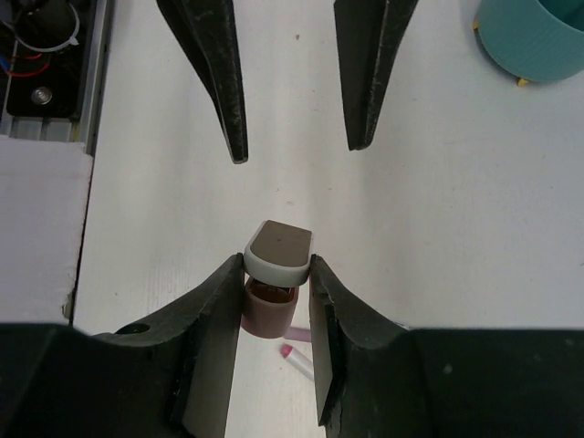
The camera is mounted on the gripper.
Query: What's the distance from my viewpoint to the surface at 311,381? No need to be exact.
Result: Looks like 34 centimeters.
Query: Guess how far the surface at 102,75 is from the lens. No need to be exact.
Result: It's 40 centimeters away.
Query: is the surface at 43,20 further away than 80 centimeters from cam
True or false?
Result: false
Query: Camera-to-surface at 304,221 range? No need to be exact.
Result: About 37 centimeters.
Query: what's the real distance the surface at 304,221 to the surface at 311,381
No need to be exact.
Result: 16 centimeters
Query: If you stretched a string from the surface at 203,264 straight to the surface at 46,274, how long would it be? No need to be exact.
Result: I'd say 15 centimeters.
